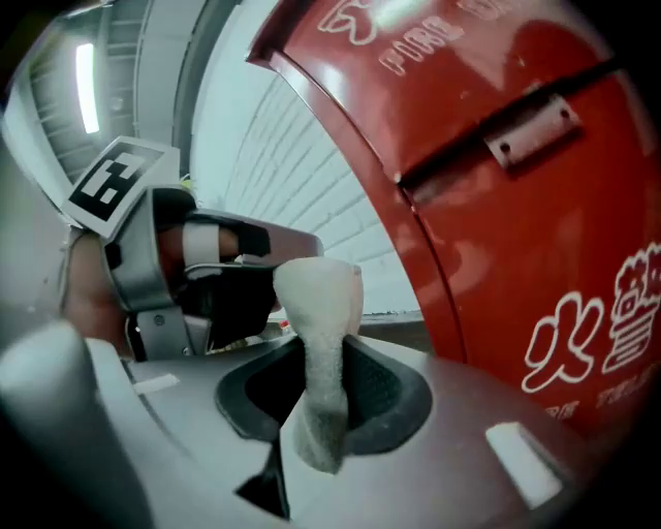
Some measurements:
What distance is pixel column 208, row 172 from the camera at, in meters?
Answer: 1.175 m
Is pixel column 220, row 241 nearer to the camera than pixel column 205, row 180, or the other way round?
Answer: pixel column 220, row 241
please estimate depth for the cloth seen at column 320, row 331
Give it in meters.
Answer: 0.091 m
Please determine whether pixel column 329, row 285 is closer to the camera than pixel column 374, row 304.
Answer: yep
Range to pixel column 307, row 370, in meters?
Answer: 0.086 m
